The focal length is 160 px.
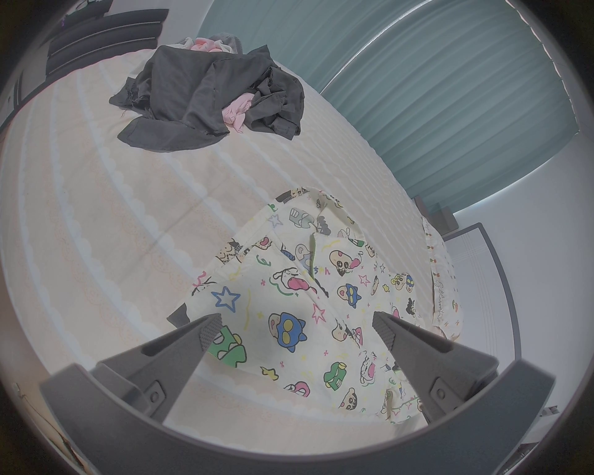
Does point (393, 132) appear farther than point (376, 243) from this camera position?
Yes

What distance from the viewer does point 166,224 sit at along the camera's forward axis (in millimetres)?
153

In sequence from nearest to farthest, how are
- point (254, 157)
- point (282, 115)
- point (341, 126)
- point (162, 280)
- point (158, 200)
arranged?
point (162, 280) → point (158, 200) → point (254, 157) → point (282, 115) → point (341, 126)

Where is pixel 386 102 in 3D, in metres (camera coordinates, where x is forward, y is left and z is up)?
(0.895, -0.695, 1.030)

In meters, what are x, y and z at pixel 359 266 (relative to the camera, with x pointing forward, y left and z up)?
(0.297, -0.123, -0.057)

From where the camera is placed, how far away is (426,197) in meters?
1.30

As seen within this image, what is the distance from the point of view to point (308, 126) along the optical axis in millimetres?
471

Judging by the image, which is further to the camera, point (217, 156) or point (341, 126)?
point (341, 126)

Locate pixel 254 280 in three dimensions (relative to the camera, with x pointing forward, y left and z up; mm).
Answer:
(175, 46, -49)

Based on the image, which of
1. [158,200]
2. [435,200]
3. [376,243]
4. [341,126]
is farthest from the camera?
[435,200]

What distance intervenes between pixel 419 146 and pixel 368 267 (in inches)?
54.35

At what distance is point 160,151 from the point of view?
16.9 cm

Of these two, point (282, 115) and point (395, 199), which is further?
point (395, 199)

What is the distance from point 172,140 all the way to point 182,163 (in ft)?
0.13

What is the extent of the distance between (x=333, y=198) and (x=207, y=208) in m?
0.21

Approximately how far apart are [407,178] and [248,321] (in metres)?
1.67

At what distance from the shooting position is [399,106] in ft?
2.86

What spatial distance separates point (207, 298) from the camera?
13.0 centimetres

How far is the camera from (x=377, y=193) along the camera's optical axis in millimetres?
585

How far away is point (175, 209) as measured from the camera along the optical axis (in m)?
0.16

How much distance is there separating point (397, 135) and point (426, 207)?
0.82 metres

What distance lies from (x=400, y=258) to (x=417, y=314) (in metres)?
0.20

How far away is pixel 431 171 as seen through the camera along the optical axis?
1.10m
